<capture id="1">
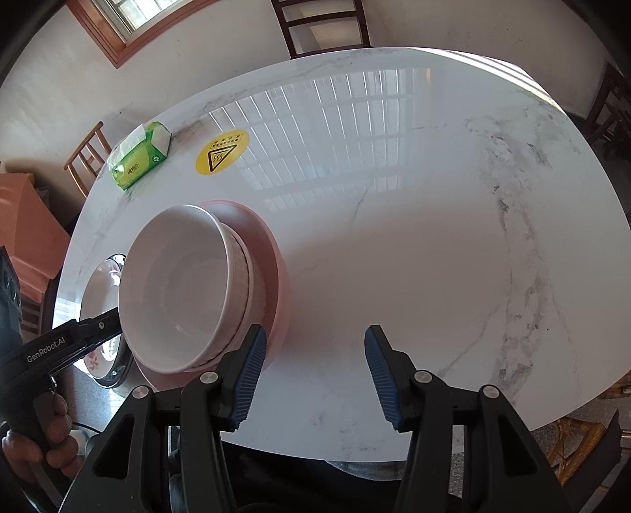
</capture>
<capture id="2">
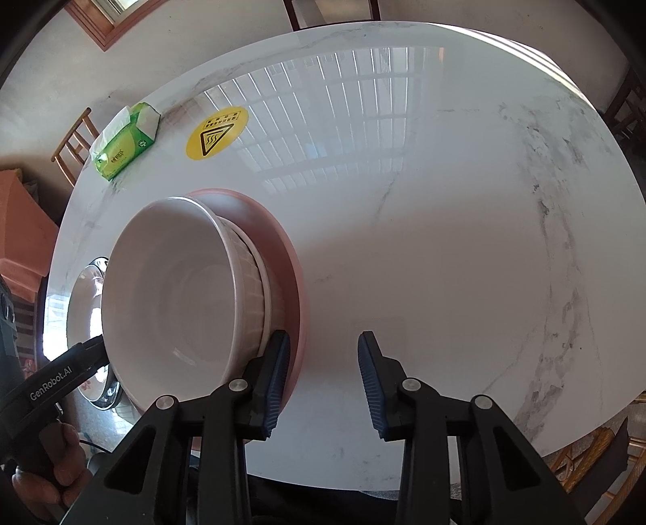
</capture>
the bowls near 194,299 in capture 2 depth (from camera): 144 millimeters
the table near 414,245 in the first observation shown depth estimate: 209 millimeters
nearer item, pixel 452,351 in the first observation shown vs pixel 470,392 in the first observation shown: pixel 470,392 in the first observation shown
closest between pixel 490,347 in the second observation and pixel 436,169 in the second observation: pixel 490,347 in the second observation
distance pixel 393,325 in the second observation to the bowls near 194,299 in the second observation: 137 millimeters
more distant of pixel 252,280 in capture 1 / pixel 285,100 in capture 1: pixel 285,100 in capture 1
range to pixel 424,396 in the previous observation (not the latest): 65 millimeters
